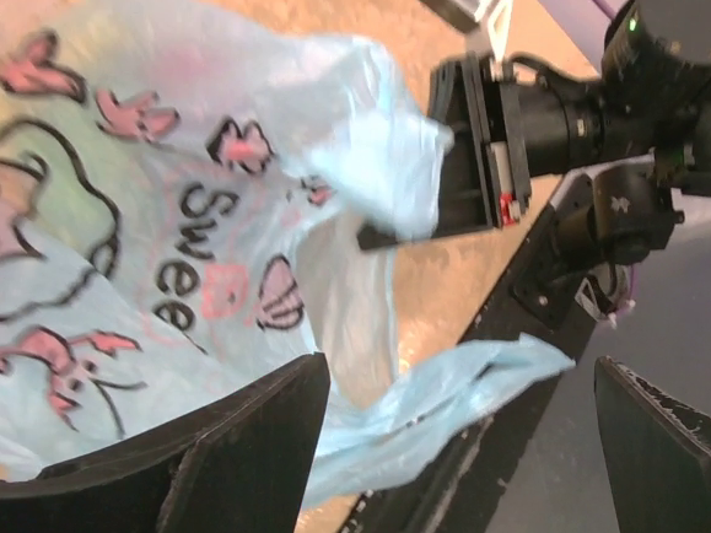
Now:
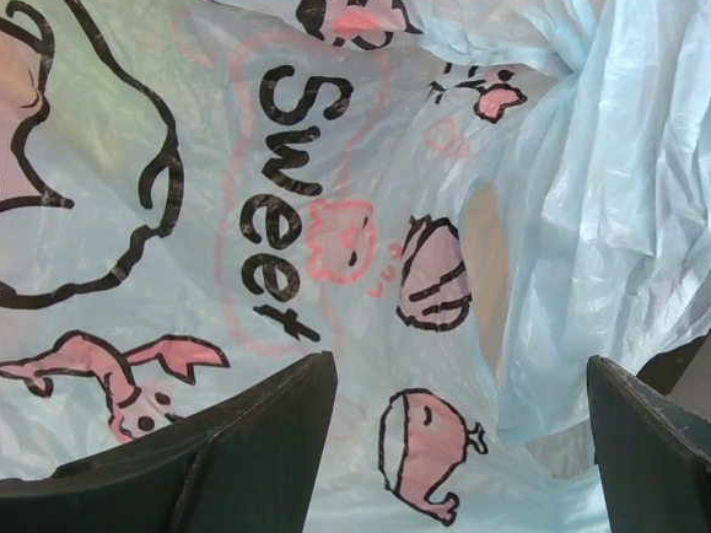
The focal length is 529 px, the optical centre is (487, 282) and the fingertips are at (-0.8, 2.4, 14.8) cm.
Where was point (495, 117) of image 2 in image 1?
[319, 201]
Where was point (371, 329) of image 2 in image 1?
[242, 346]
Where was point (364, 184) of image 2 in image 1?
[244, 255]
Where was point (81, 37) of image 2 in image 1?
[69, 170]
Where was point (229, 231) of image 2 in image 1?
[148, 283]
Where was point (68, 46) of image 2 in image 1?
[58, 176]
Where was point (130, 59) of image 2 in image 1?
[99, 182]
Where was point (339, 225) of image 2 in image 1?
[225, 280]
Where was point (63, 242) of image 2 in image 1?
[34, 281]
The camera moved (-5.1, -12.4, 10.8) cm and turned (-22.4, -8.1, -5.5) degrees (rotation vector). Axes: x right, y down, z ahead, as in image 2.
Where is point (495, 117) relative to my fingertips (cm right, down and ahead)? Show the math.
Same point in image 1: (319, 201)
Lens distortion: small
Without the rotation = (319, 201) rotated by (22.4, 8.1, 5.5) degrees = (400, -45)
Shift in y = -45 - 117 = -162 px
Pixels from centre = -45 - 282 = -327 px
Depth = (focal length * move down - pixels from centre * move ahead) / shift = (529 * (-12.4) - (-327) * 10.8) / (-162) = (-6559.6 - (-3531.6)) / (-162) = -3028 / (-162) = 18.7 cm
Right of the camera = (x - centre x) * depth / focal length = (495 - 487) * 18.7 / 529 = 0.3 cm
Down from the camera = (y - centre y) * depth / focal length = (117 - 282) * 18.7 / 529 = -5.8 cm
From the fingertips = (right, down, depth) - fingertips = (0.3, -5.8, 18.7) - (-0.8, 2.4, 14.8) = (1.1, -8.2, 3.9) cm
Between the fingers? no
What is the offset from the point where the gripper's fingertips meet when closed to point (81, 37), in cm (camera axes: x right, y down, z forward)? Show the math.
Same point in image 1: (69, 170)
Lens distortion: small
Without the rotation = (69, 170) rotated by (22.4, 8.1, 5.5) degrees = (139, -96)
Shift in y = -96 - 37 = -133 px
Pixels from centre = -96 - 282 = -378 px
Depth = (focal length * move down - pixels from centre * move ahead) / shift = (529 * (-12.4) - (-378) * 10.8) / (-133) = (-6559.6 - (-4082.4)) / (-133) = -2477.2 / (-133) = 18.6 cm
Right of the camera: about -14.5 cm
Down from the camera: about -8.7 cm
From the fingertips = (right, down, depth) - fingertips = (-14.5, -8.7, 18.6) - (-0.8, 2.4, 14.8) = (-13.7, -11.1, 3.8) cm
Between the fingers? no
